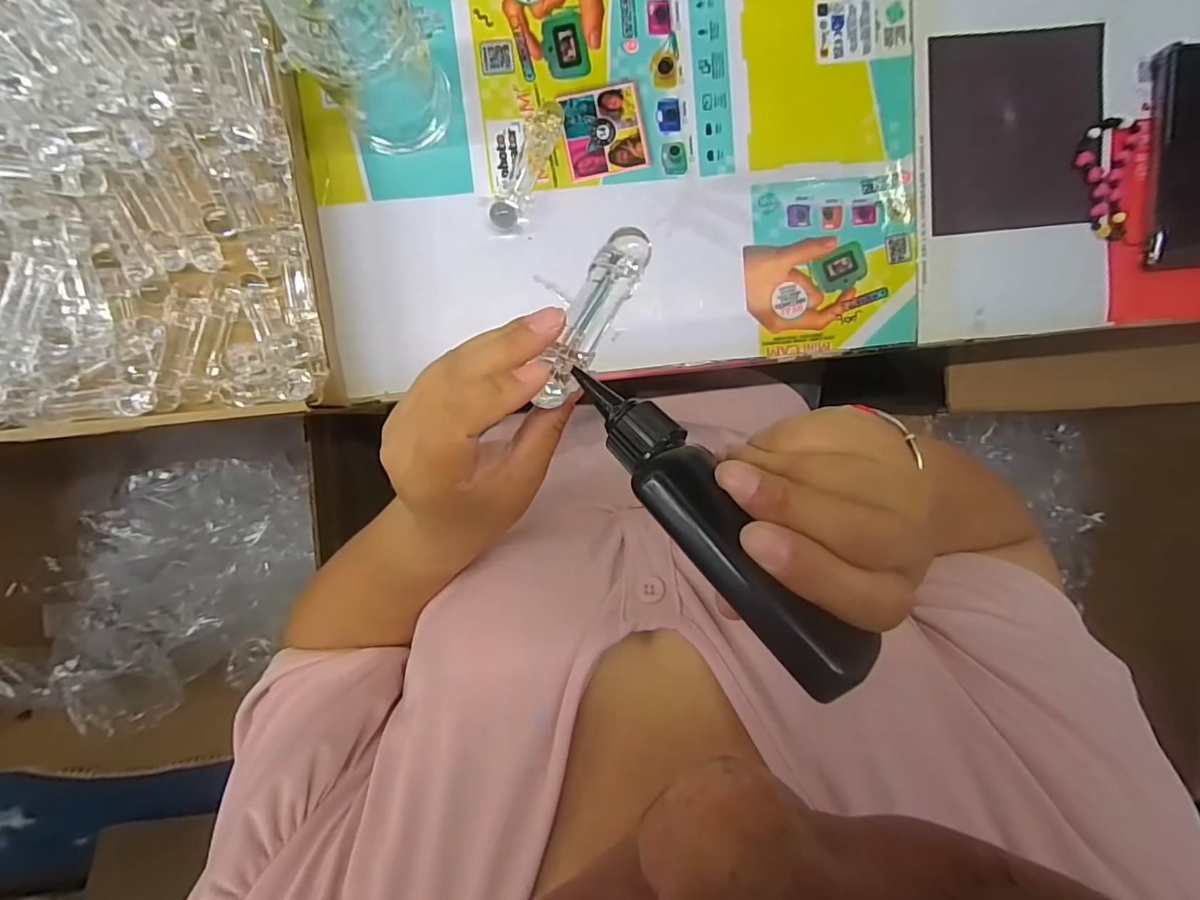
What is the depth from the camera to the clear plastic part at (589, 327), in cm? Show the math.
Edge pixels: (640, 229), (536, 407)
Actual size across the view ~ 9.1 cm
Apparent size = sqrt((640 - 536)**2 + (407 - 229)**2) = 206 px
Focal length ~ 510 px
Distance from the camera = focal length * actual size / apparent size = 510 * 9.1 / 206 = 22.5 cm
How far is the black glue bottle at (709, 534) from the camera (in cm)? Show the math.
Edge pixels: (571, 369), (863, 682)
Actual size across the view ~ 14.4 cm
Apparent size = sqrt((863 - 571)**2 + (682 - 369)**2) = 428 px
Distance from the camera = focal length * actual size / apparent size = 510 * 14.4 / 428 = 17.2 cm
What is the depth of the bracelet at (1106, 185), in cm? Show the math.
Edge pixels: (1137, 119), (1108, 242)
Actual size across the view ~ 10.0 cm
Apparent size = sqrt((1137 - 1108)**2 + (242 - 119)**2) = 126 px
Distance from the camera = focal length * actual size / apparent size = 510 * 10.0 / 126 = 40.5 cm
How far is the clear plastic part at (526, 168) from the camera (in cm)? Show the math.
Edge pixels: (554, 101), (497, 231)
Actual size across the view ~ 10.4 cm
Apparent size = sqrt((554 - 497)**2 + (231 - 101)**2) = 142 px
Distance from the camera = focal length * actual size / apparent size = 510 * 10.4 / 142 = 37.4 cm
